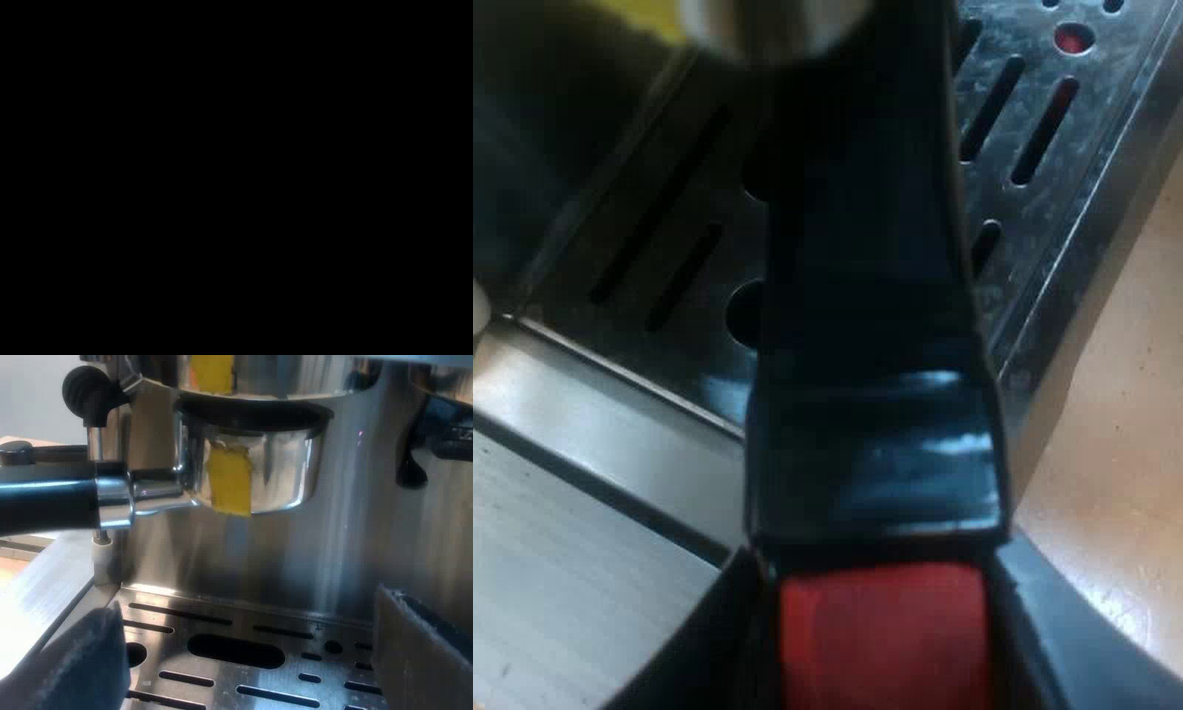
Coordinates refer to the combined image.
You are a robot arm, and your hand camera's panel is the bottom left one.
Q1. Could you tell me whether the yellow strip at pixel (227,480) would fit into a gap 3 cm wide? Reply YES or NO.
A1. YES

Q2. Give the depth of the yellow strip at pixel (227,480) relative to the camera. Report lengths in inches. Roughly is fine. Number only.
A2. 6

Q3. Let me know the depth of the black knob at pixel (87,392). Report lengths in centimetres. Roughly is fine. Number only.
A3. 23

